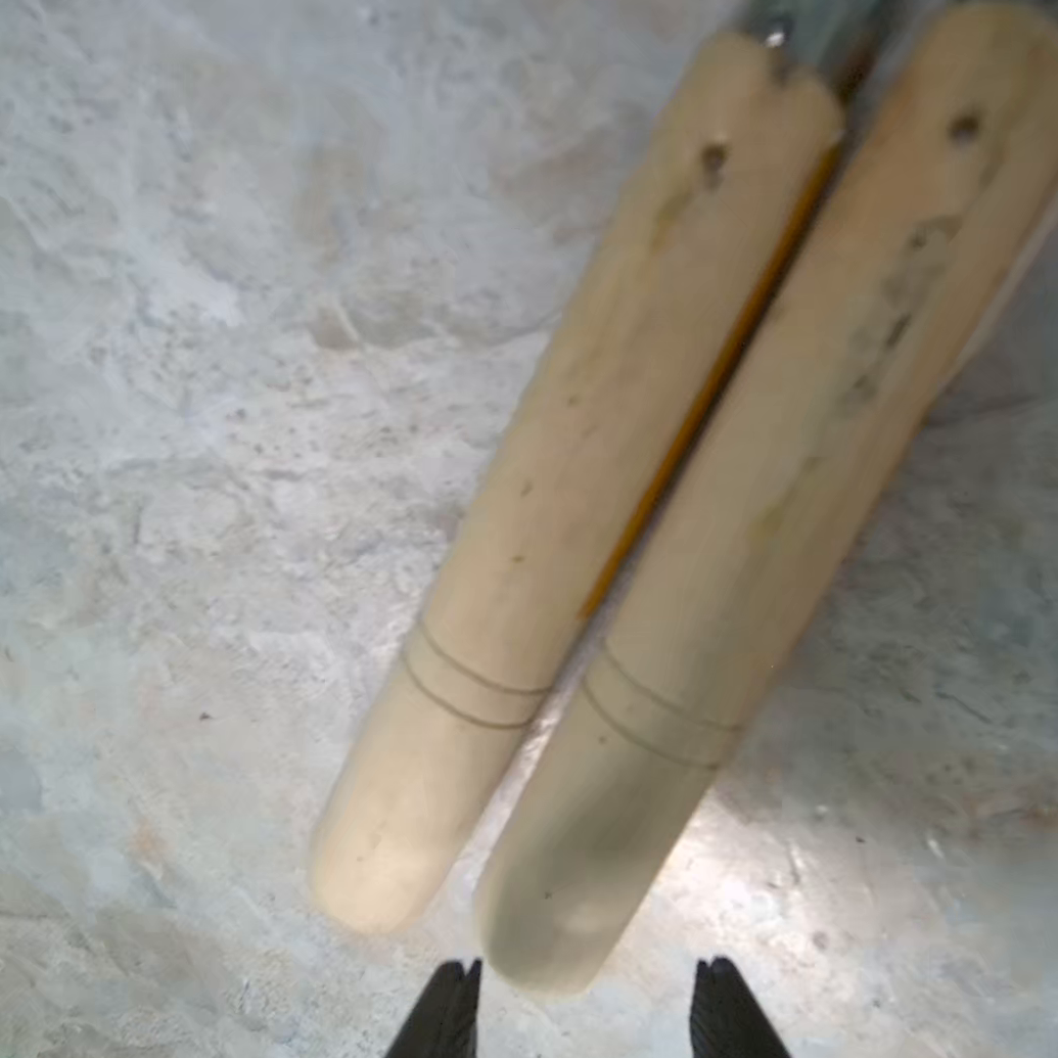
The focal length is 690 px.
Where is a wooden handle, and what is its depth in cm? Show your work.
Position in the image: (911, 257)
Edges: (696, 451), (852, 540)
Size in pixels = √((852 - 696)² + (540 - 451)²) = 180 px
Actual size ≈ 2.1 cm
Depth = focal length × actual size / size in pixels = 690 × 2.1 / 180 = 8.1 cm
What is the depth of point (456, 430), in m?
0.11
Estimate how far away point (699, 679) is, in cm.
8.8
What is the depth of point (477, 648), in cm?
9.5
